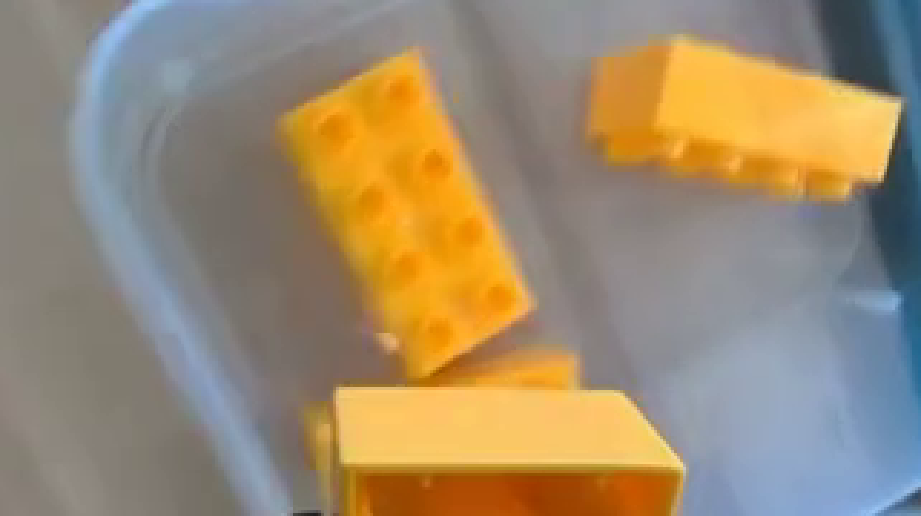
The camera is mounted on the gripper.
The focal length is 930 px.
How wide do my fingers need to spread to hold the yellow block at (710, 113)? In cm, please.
2.7cm.
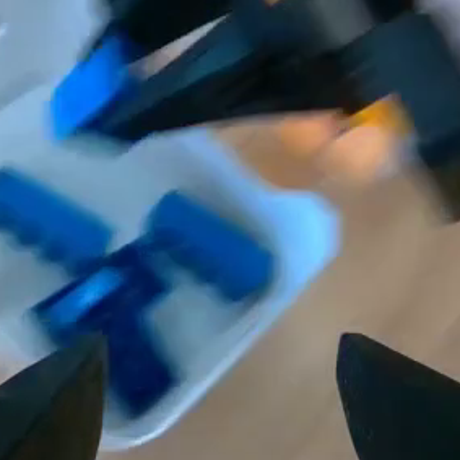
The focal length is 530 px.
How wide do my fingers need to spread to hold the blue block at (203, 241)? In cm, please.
3.3cm.
